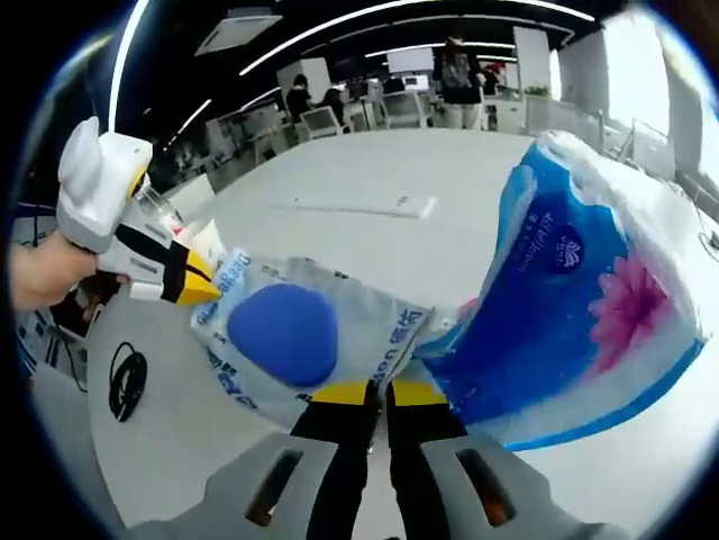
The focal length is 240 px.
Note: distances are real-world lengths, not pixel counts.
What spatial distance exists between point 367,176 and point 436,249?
248 mm

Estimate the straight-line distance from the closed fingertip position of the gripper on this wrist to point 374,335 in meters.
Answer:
0.031

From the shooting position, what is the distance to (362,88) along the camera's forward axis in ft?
8.509

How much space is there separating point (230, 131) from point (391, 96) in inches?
140.70

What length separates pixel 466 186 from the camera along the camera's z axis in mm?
316

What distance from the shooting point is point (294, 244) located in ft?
0.916

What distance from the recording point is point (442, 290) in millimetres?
186

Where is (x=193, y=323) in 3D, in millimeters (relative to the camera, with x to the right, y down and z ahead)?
(-184, 50, 187)

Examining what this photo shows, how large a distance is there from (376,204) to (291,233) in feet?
0.401

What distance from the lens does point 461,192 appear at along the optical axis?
30.2 cm

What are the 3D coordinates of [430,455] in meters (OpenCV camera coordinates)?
(0.016, 0.051, 0.052)

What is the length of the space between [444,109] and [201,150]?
4.462 m

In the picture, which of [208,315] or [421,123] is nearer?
[208,315]

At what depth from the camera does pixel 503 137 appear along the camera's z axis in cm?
52.8

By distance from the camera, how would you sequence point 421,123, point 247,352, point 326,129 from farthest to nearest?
point 326,129 → point 421,123 → point 247,352

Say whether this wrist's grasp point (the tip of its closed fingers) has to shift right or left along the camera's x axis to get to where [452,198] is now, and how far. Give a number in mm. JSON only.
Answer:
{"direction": "right", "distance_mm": 92}

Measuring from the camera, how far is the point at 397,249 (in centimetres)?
23.6

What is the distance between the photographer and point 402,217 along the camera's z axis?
27.7 cm

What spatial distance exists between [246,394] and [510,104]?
2.952 meters

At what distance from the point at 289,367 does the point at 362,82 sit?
143.71 inches

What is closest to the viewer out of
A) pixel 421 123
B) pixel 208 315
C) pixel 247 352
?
pixel 247 352

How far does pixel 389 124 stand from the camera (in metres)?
2.250

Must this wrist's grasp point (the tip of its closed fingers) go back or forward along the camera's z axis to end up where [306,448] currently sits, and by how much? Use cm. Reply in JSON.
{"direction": "back", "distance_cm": 7.3}

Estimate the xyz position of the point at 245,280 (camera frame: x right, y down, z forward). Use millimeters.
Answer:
(-131, 6, 216)

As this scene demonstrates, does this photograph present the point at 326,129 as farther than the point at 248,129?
No

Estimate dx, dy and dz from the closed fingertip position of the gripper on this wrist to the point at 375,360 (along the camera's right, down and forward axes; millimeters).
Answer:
(-10, -3, 10)

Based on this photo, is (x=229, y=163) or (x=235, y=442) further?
(x=229, y=163)
